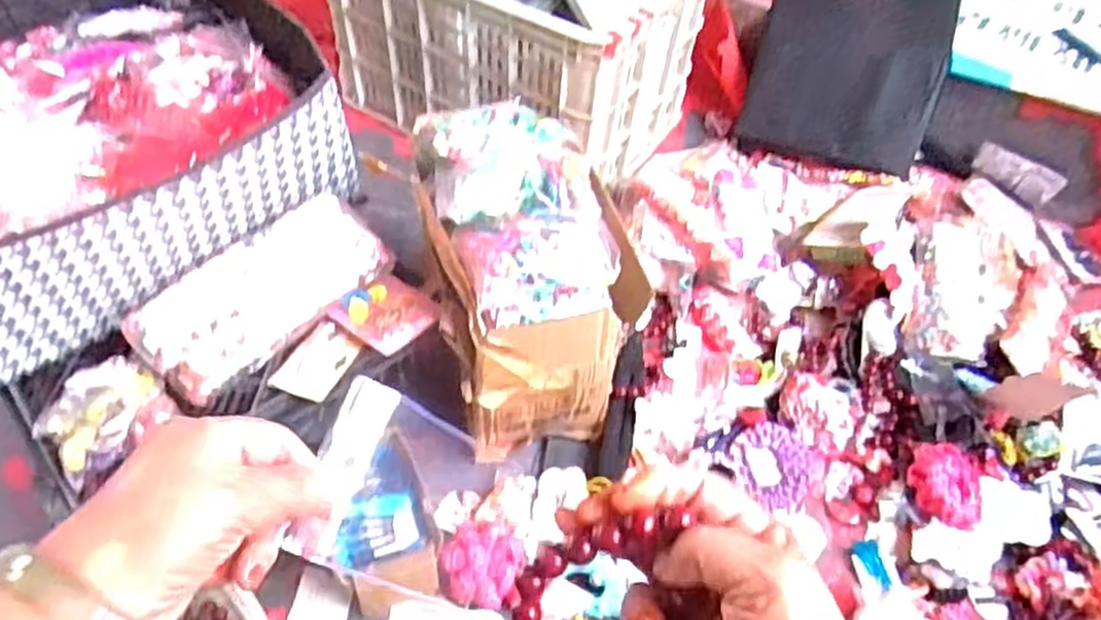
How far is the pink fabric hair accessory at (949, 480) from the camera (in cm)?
86.1
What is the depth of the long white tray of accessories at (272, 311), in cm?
73.2
